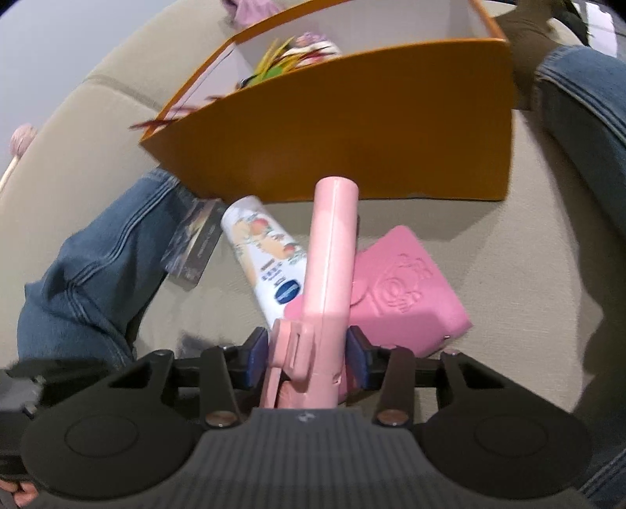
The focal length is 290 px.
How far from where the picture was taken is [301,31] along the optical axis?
27.3cm

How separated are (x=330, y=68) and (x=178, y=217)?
25.5cm

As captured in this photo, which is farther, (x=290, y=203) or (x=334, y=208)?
(x=290, y=203)

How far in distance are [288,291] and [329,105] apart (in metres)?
0.130

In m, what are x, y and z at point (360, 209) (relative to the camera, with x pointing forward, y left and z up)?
(0.224, -0.039, 0.042)

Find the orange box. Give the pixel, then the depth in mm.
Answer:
(352,129), 160 mm

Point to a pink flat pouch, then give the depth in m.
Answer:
(407, 290), 0.161 m

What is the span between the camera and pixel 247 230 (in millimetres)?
236

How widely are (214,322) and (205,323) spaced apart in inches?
0.52

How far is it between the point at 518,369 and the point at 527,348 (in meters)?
0.014

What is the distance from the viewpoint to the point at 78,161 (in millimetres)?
323

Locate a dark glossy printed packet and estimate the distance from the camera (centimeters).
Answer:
(196, 247), 27.2 centimeters

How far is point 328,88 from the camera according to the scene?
5.35 inches

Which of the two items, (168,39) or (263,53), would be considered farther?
(168,39)

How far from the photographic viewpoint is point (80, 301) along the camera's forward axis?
0.231 meters

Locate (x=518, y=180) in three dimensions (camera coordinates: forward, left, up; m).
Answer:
(0.171, -0.155, 0.062)

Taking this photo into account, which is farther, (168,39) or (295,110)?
(168,39)

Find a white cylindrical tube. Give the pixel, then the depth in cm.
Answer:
(266, 259), 22.4 cm

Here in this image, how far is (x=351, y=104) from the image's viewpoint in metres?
0.142

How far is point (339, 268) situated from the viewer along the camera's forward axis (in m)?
0.154

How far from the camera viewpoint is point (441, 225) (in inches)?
7.37
